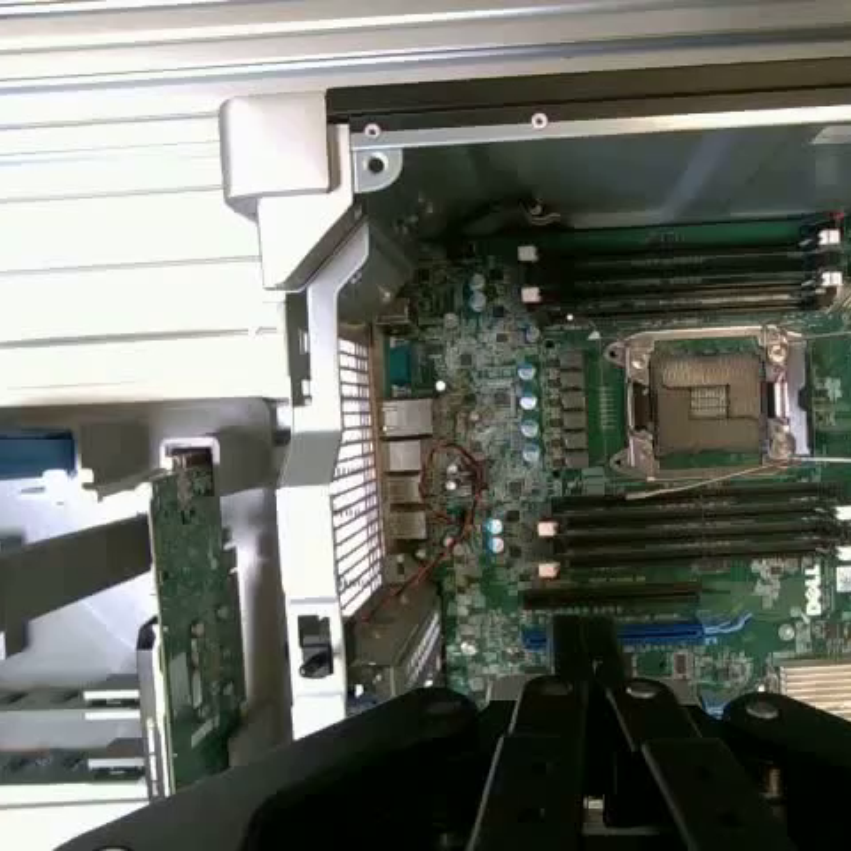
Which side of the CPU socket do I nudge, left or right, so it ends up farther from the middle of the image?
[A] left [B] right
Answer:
[A]
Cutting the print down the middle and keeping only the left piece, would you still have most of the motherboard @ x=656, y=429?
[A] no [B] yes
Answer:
[A]
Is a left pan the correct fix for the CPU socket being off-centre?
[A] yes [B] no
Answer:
[B]
